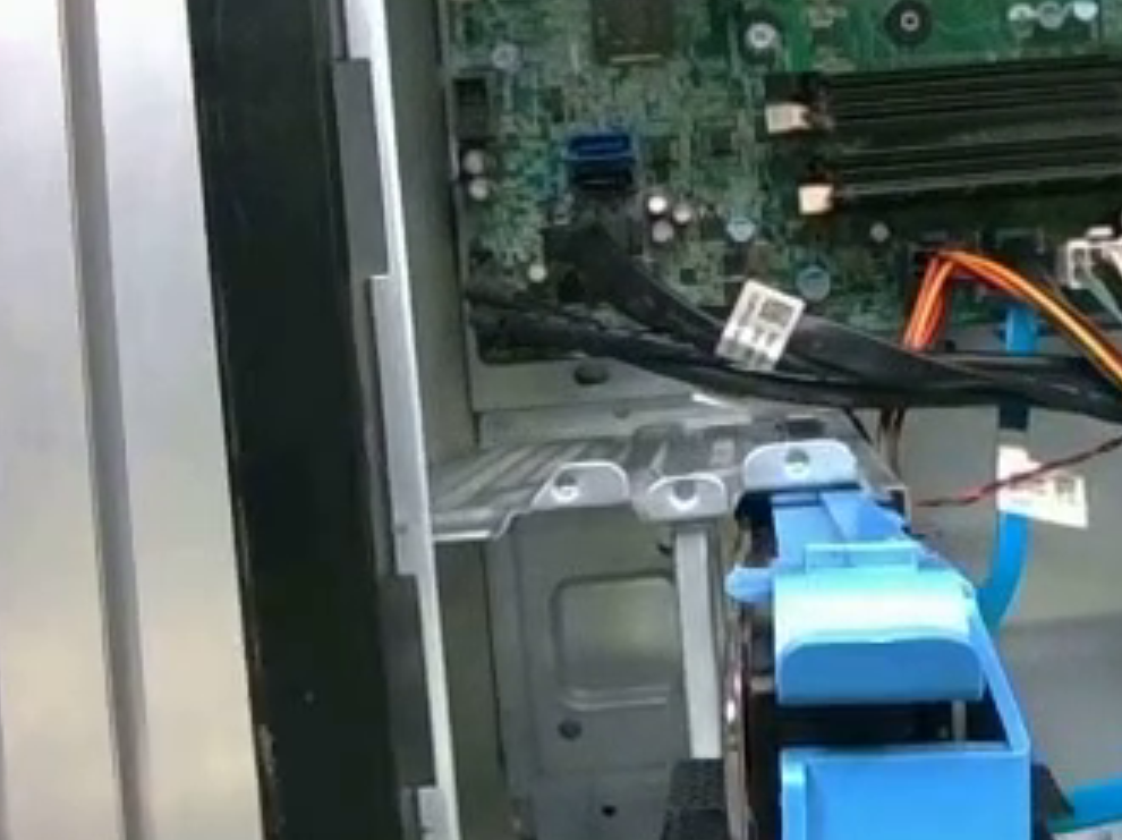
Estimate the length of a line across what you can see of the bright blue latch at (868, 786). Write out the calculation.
Real size ≈ 2.1 cm
Edge pixels: (779, 796), (1029, 768)
Size in pixels = √((1029 - 779)² + (796 - 768)²) = 252 px
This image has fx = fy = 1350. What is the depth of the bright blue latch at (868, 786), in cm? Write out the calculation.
Distance from the camera = focal length · real size / size in pixels = 1350 · 2.1 / 252 = 11.2 cm
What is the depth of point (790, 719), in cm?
12.0
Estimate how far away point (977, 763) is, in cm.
11.3
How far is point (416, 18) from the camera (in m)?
0.326
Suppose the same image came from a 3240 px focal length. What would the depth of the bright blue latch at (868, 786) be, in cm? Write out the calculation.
Distance from the camera = focal length · real size / size in pixels = 3240 · 2.1 / 252 = 27.0 cm
